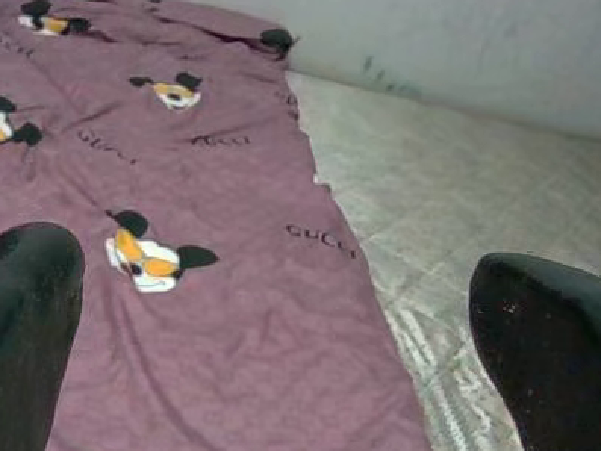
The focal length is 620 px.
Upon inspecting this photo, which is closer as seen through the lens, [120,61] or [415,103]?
[120,61]

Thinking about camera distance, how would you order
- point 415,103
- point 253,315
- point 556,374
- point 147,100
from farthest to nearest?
1. point 415,103
2. point 147,100
3. point 253,315
4. point 556,374

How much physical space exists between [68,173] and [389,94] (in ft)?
3.124

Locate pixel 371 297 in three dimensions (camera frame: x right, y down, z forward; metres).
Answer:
(0.083, 0.085, 0.747)

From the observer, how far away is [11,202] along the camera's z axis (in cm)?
66.8

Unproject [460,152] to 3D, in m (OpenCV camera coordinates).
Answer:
(0.327, -0.152, 1.313)

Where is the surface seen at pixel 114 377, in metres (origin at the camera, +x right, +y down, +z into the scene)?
(-0.159, 0.130, 0.514)

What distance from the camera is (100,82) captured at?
97.3cm

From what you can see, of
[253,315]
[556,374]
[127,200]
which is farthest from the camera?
[127,200]

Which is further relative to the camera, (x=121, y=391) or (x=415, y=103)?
(x=415, y=103)

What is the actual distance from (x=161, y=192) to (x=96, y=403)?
346 mm

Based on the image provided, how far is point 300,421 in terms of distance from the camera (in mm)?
540

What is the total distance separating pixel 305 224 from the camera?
81.4 centimetres

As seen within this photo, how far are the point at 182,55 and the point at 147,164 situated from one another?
40.8cm

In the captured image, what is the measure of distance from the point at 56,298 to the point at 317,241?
70.9 cm

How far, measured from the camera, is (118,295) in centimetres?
59.8

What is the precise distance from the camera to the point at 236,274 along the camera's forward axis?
27.10 inches

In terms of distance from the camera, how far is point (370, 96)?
144.5 cm

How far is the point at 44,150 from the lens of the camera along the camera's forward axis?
0.772m

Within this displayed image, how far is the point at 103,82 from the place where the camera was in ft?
3.198

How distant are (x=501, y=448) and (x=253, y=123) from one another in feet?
2.024

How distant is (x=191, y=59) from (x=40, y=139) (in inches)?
17.17

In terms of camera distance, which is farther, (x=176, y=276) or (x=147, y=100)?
(x=147, y=100)
